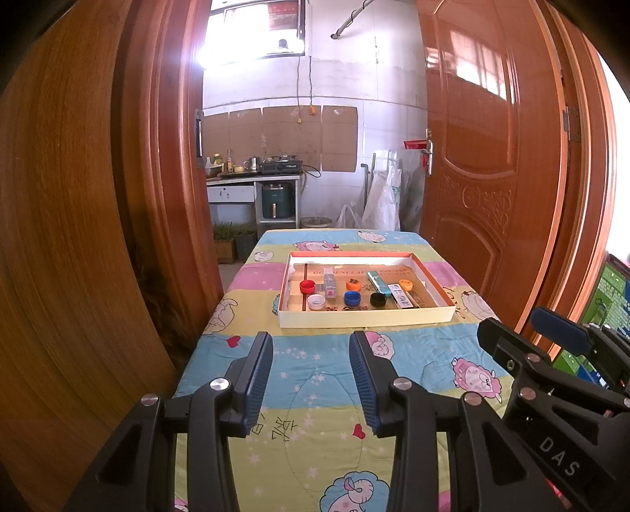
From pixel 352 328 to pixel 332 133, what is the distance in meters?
2.136

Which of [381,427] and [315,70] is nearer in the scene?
[381,427]

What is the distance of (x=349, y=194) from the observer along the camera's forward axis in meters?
2.216

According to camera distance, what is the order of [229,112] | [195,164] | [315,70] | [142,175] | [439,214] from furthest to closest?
1. [229,112]
2. [315,70]
3. [439,214]
4. [195,164]
5. [142,175]

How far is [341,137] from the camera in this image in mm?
1991

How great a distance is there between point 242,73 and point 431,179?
2.048 meters

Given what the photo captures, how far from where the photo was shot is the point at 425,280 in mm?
477

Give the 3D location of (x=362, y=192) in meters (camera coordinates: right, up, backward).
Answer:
(0.474, 0.795, -2.208)

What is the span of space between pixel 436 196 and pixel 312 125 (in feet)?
4.881

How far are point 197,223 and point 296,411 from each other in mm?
302

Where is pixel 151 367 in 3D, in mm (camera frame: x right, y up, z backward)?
(-198, -113, -232)

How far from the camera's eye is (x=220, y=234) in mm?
2053

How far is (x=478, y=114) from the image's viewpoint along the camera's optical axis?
0.583 m

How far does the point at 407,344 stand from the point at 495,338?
24.5 cm

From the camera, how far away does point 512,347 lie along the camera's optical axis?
0.087 metres

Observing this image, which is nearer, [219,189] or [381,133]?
[219,189]

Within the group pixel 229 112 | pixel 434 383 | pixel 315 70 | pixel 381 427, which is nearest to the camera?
pixel 381 427

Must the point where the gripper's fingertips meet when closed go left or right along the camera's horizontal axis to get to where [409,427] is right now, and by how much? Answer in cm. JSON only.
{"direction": "right", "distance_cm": 2.8}

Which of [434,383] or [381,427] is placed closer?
[381,427]

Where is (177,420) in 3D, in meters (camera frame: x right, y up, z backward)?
(-0.046, -0.049, -0.061)

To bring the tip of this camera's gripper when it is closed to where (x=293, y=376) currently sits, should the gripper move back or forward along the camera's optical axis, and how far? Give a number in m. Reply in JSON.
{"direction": "forward", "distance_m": 0.157}

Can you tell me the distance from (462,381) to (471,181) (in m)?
0.802

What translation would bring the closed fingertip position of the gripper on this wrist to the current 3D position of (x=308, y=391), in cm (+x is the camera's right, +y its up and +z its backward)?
(-0.5, -10.6, -13.9)

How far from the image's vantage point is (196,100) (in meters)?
0.276

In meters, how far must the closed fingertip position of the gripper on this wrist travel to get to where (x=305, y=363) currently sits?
0.197

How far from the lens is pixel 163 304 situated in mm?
288

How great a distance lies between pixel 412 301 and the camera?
41.4 cm
